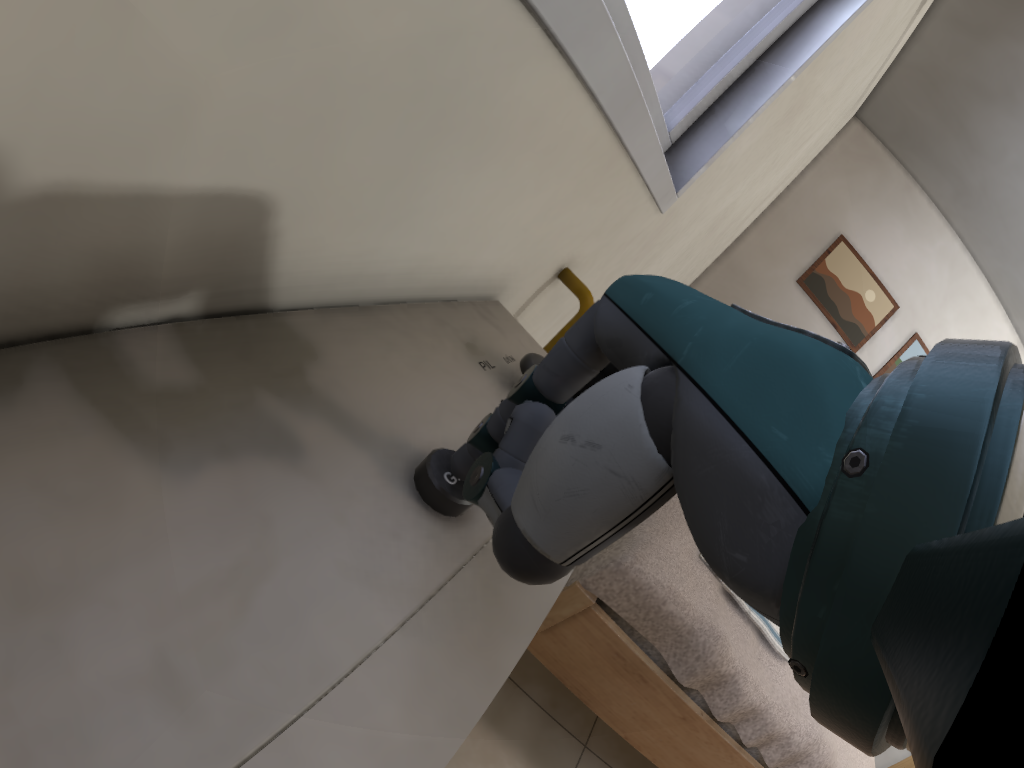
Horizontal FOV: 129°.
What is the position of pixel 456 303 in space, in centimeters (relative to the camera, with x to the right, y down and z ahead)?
(-4.1, -6.0, 33.1)

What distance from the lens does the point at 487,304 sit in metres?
0.37

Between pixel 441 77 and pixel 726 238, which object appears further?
pixel 726 238

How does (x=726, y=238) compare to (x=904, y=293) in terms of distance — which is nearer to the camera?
(x=726, y=238)

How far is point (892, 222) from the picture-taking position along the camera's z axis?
1.87 metres

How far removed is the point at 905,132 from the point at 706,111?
2318 mm

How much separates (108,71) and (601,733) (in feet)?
5.08

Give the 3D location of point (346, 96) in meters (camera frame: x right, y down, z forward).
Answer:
(-0.056, -0.097, 0.124)

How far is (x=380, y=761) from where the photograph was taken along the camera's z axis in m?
0.09

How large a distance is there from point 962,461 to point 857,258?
2854 millimetres

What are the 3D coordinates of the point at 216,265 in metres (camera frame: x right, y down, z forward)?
(-0.111, -0.045, 0.141)

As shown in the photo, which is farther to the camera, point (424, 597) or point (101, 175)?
point (424, 597)

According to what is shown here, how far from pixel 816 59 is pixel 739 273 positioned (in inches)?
82.39

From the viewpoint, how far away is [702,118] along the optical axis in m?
0.49

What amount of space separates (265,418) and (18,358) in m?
0.10

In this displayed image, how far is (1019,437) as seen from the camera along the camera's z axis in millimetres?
26

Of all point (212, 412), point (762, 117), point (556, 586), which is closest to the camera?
point (212, 412)

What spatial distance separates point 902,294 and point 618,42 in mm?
2845

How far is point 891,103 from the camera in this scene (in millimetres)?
1417

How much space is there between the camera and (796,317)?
7.353 ft

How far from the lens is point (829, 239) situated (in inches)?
81.46

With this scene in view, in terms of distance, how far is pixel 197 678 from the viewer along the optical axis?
74 mm

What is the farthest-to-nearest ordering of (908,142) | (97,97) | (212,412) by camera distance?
(908,142)
(212,412)
(97,97)
